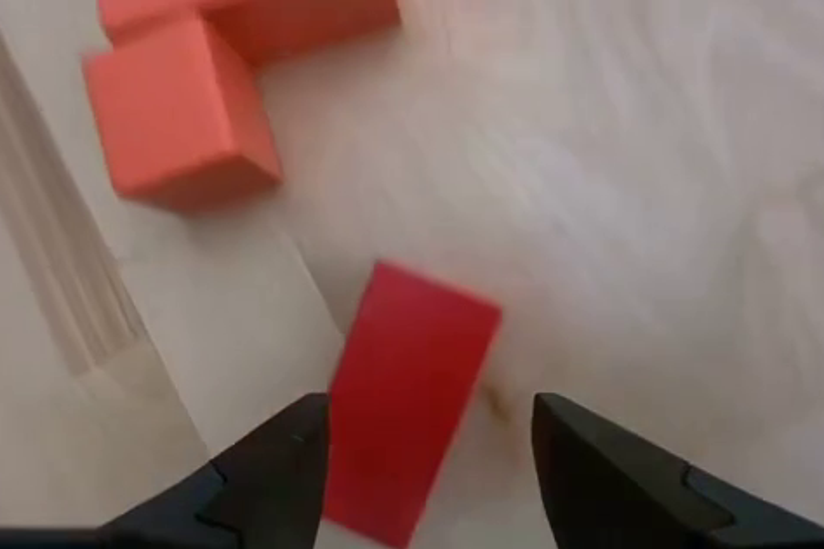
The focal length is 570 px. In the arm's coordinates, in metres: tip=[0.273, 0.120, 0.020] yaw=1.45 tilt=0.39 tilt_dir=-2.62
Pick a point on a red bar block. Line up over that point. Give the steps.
Red bar block: pixel (404, 403)
Spot straight below the gripper: (440, 399)
Gap right in the picture ≈ -0.008 m
Gap up in the picture ≈ -0.001 m
Picture right, in the arm's axes = (cos(yaw), sin(yaw)) = (cos(1.45), sin(1.45)) = (0.121, 0.993)
Picture up, in the arm's axes = (-sin(yaw), cos(yaw)) = (-0.993, 0.121)
Move = gap right × picture right + gap up × picture up = -0.008 × (0.121, 0.993) + (-0.001) × (-0.993, 0.121) = (0.000, -0.008) m
New position = tip + move = (0.273, 0.120) + (0.000, -0.008) = (0.273, 0.112) m
Length of the move = √(0.000² + (-0.008)²) = 0.008 m
Lined up to begin with (within 0.02 m)? 0.008 < 0.02, so yes
